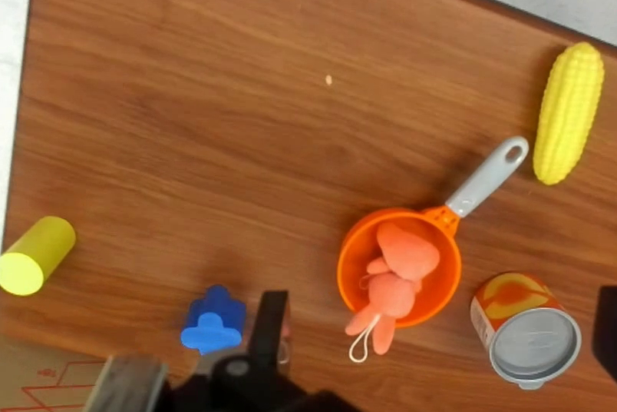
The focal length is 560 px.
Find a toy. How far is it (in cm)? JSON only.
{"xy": [574, 88], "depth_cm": 34.3}
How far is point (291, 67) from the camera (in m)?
0.361
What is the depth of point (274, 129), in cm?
37.8
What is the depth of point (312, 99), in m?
0.371
